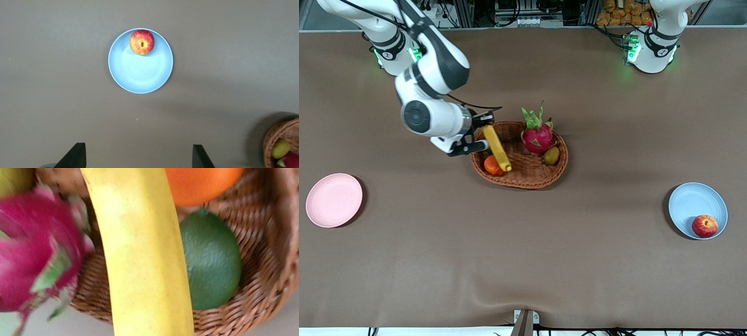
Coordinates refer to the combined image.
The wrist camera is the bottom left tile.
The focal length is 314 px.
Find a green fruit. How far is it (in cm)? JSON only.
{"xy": [210, 261], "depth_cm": 23.5}
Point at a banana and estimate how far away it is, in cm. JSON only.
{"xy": [137, 244], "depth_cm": 12.2}
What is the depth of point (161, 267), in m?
0.125
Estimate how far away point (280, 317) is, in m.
0.320
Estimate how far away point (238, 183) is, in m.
0.256
